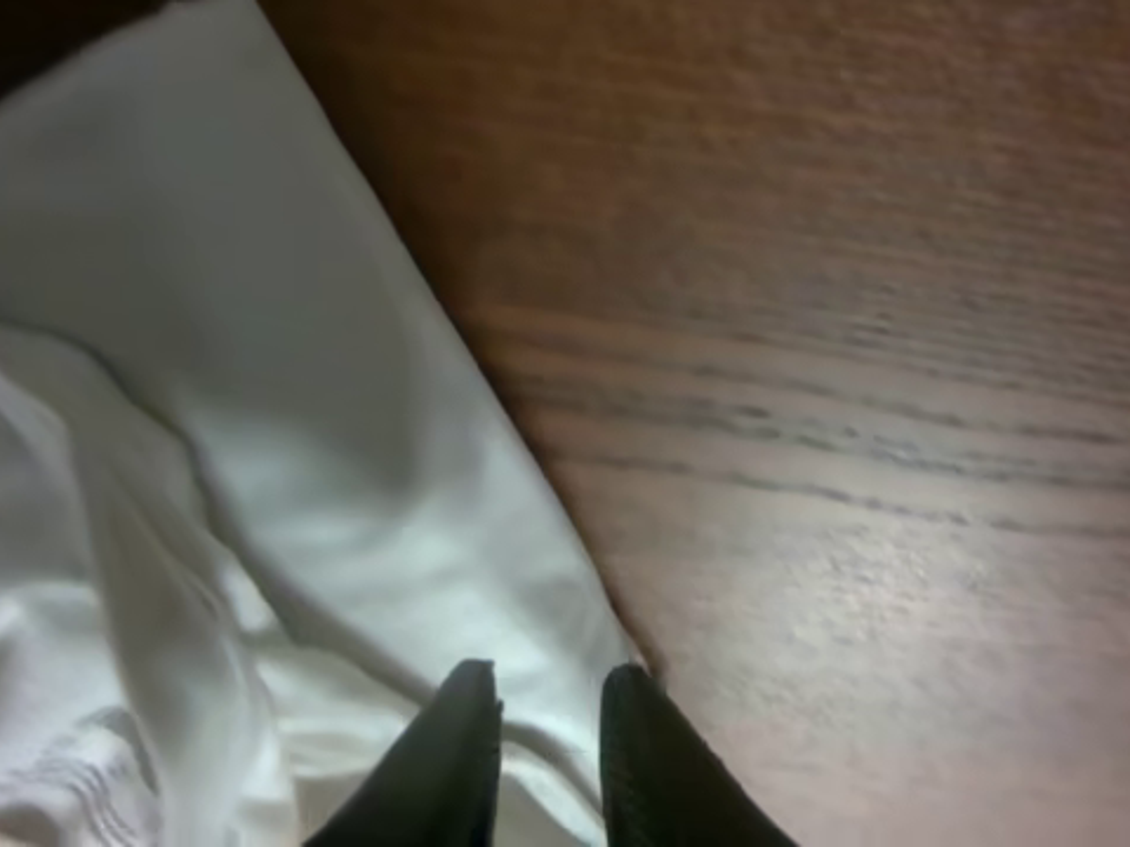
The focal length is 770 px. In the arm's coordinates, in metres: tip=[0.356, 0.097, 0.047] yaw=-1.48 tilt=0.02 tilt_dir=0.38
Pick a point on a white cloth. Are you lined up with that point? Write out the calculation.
White cloth: at (154, 471)
Going straight down, the gripper lands at: (548, 493)
Gap right in the image ≈ -0.072 m
Gap up in the image ≈ 0.006 m
Image right, in the arm's axes = (cos(yaw), sin(yaw)) = (cos(-1.48), sin(-1.48)) = (0.091, -0.996)
Image up, in the arm's axes = (-sin(yaw), cos(yaw)) = (0.996, 0.091)
Move = gap right · image right + gap up · image up = -0.072 · (0.091, -0.996) + 0.006 · (0.996, 0.091) = (-0.001, 0.072) m
Goal = tip + move = (0.356, 0.097) + (-0.001, 0.072) = (0.355, 0.169) m
Length of the move = √((-0.001)² + 0.072²) = 0.072 m
Lined up (within 0.02 m)? 0.072 ≥ 0.02, so no
